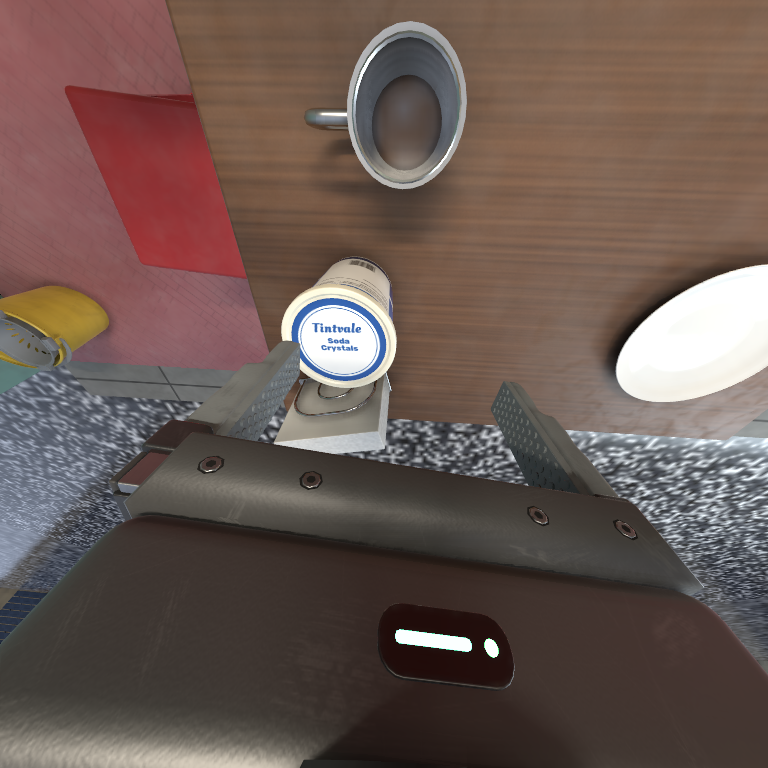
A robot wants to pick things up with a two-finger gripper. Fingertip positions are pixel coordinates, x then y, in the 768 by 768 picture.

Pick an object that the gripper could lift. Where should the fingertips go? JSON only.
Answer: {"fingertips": [[351, 147], [464, 132]]}

